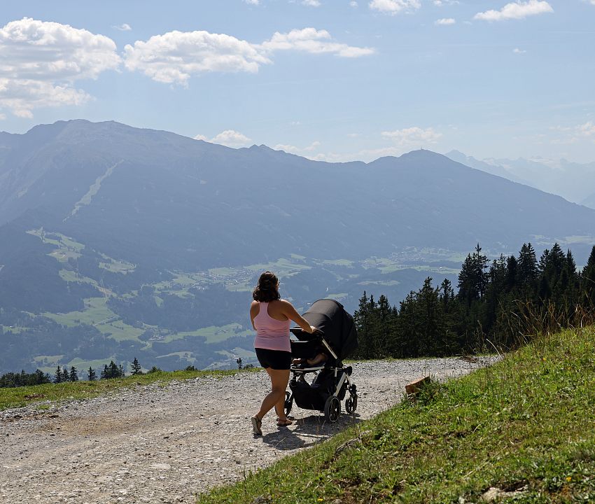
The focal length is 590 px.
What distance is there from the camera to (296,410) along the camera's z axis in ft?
48.8

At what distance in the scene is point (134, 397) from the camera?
1920 cm

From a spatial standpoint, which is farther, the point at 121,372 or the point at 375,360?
the point at 121,372

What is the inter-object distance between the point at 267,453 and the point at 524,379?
480cm

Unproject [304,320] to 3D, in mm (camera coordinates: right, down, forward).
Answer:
(139, 1424, 12336)

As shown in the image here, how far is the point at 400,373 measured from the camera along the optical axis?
21.5 metres

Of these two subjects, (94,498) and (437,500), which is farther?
(94,498)

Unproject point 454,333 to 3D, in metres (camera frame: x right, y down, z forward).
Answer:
(14.29, 7.41, 53.75)

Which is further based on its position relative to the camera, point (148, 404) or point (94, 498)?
point (148, 404)

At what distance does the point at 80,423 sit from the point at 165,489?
7.46m

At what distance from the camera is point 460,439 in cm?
779

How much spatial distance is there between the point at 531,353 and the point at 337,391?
4.23 metres

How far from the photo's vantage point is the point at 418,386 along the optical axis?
10.4m

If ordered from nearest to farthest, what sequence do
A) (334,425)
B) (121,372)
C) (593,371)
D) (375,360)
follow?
(593,371) < (334,425) < (375,360) < (121,372)

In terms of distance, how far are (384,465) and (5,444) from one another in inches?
405

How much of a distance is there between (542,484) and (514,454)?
2.89 feet

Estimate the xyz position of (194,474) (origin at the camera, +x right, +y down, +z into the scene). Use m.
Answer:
(-1.75, 3.78, 10.06)

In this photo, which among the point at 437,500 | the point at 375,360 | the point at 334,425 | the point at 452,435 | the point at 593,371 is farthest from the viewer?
the point at 375,360

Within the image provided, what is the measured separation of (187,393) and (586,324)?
12367mm

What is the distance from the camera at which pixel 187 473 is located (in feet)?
33.2

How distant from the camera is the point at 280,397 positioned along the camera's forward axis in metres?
12.6

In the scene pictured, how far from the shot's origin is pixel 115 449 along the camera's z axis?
1201cm

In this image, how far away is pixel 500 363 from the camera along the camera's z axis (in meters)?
12.2
